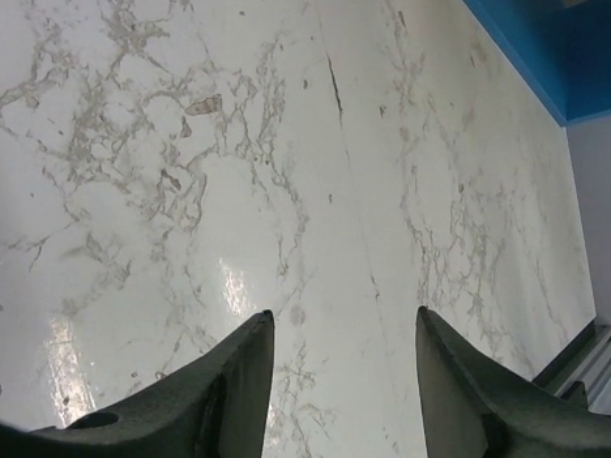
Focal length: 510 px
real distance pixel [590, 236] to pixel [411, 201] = 50.9 cm
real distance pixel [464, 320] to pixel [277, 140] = 25.1 cm
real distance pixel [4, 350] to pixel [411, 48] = 38.6 cm
